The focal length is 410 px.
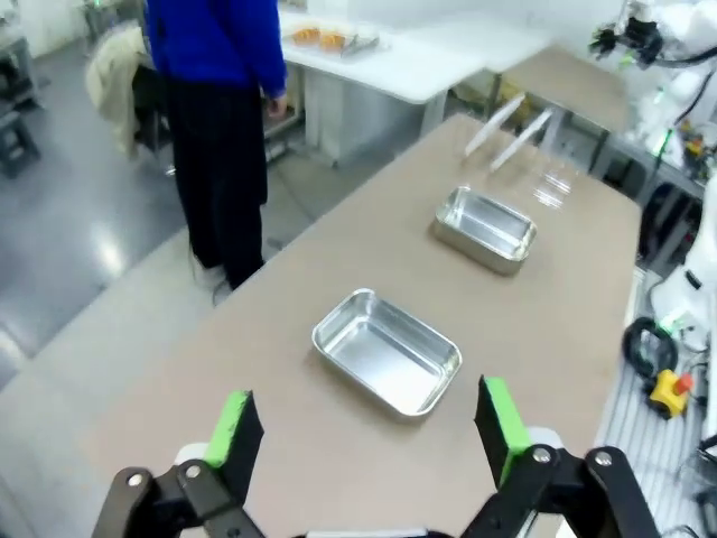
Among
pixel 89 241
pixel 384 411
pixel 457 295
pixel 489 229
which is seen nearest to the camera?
pixel 384 411

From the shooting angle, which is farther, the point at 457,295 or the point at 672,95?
the point at 672,95

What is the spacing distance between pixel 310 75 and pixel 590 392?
2.034 metres

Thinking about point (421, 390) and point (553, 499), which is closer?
point (553, 499)

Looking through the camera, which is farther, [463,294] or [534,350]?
[463,294]

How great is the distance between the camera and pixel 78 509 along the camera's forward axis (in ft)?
3.337

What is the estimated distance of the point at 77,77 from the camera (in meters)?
3.171

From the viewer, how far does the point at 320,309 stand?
626 mm

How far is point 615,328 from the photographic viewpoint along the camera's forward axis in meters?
0.649

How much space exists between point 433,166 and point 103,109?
1.813m

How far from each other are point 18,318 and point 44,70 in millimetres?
3908

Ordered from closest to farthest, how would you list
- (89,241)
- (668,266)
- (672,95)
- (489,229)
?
1. (489,229)
2. (672,95)
3. (668,266)
4. (89,241)

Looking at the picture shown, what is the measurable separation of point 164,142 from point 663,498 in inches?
104.92

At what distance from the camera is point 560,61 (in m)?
1.691

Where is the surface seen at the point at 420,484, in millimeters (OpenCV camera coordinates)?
(78, 265, 463)

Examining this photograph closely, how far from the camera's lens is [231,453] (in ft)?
0.353

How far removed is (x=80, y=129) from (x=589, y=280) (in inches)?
134.04

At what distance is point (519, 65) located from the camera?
150.9 centimetres

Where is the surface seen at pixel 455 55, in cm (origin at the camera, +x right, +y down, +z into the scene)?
(39.2, -89.2, 145.5)

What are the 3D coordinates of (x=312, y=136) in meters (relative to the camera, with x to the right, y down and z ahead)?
(-0.284, -0.840, 2.350)

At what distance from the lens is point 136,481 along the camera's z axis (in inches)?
3.40

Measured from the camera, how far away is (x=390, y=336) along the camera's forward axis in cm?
60.2

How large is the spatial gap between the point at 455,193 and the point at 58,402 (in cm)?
163.3
